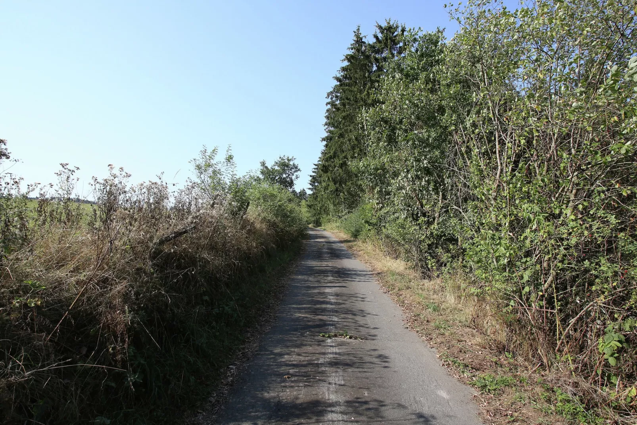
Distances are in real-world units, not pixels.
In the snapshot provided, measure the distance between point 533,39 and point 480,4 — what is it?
1.82m

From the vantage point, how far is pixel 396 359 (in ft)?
18.5

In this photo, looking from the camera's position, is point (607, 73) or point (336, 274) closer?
point (607, 73)

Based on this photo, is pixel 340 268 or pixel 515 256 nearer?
pixel 515 256

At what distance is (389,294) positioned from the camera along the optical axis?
1030 cm

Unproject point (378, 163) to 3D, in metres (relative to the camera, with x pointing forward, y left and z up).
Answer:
(12.21, -2.20, 1.81)

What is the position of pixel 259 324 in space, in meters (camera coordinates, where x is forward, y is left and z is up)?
(7.16, 1.26, -2.40)

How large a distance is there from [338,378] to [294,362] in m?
0.83

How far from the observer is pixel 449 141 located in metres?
9.91

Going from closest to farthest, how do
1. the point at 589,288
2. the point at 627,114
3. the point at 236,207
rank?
the point at 627,114
the point at 589,288
the point at 236,207

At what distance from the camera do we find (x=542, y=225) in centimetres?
458

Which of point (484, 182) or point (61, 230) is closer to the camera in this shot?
point (61, 230)

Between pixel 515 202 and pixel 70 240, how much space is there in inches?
257

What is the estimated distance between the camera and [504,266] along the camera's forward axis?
18.3 feet

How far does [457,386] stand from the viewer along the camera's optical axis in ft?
15.7

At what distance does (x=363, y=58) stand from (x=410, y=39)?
1320 centimetres

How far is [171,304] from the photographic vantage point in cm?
513

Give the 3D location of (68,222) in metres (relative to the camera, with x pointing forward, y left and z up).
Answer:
(5.05, 3.79, -0.15)

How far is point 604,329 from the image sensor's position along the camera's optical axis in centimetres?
409

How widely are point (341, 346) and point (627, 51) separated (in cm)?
625

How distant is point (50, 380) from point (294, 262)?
12.9m

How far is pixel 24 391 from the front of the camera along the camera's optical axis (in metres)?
2.95

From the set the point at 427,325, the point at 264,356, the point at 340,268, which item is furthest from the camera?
the point at 340,268
